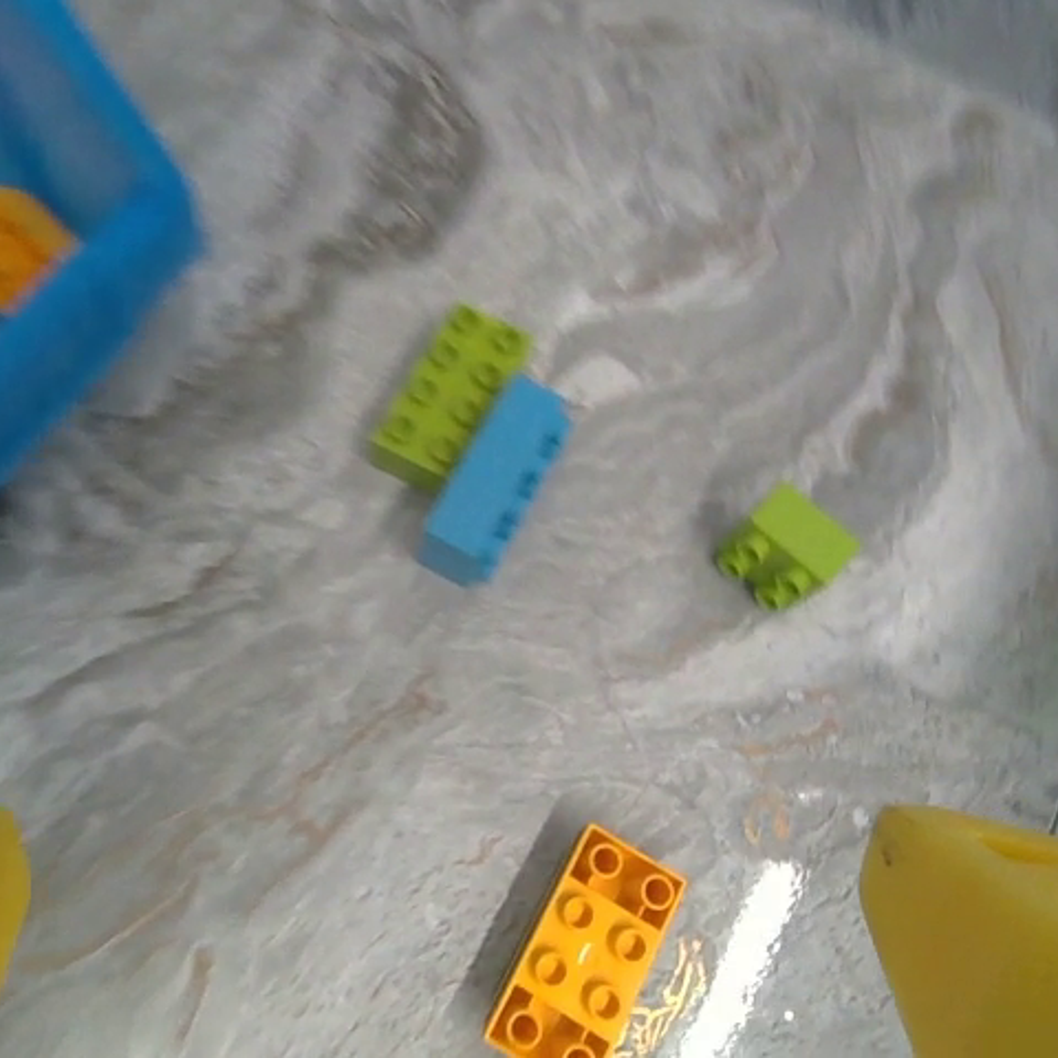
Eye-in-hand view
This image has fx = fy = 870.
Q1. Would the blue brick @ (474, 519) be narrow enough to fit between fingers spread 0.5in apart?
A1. no

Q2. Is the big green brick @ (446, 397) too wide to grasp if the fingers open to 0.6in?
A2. yes

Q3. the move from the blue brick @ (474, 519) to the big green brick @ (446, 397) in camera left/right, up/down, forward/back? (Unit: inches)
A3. 0.3 to the left, 1.6 up, 1.1 forward

